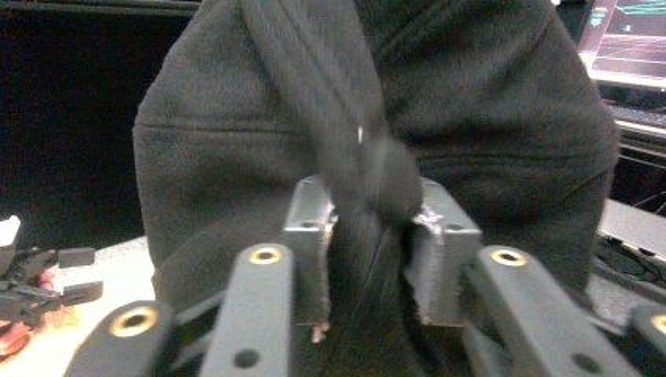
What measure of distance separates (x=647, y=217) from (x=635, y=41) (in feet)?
2.262

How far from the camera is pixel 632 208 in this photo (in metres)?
1.394

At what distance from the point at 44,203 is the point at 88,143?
0.184 m

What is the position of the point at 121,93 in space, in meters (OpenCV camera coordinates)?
(-0.549, -0.247, 0.884)

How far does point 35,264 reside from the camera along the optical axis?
0.428m

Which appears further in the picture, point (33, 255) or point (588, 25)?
point (588, 25)

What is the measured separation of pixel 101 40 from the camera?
0.821 m

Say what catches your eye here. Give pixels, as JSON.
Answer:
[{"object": "cap", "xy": [377, 118]}]

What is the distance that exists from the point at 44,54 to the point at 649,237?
2079mm

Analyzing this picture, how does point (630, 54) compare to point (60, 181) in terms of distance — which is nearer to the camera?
point (60, 181)

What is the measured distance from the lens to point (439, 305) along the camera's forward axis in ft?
0.270

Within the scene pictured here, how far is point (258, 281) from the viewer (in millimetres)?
68

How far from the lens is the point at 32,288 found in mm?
396

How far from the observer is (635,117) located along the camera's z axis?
1107 mm

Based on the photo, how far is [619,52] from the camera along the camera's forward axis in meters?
1.213

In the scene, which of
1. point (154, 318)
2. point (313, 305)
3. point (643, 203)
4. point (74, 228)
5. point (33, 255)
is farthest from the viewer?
point (643, 203)

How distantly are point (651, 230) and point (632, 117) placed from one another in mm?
563

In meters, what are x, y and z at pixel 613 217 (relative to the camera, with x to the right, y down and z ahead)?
(1.186, 0.124, 1.429)
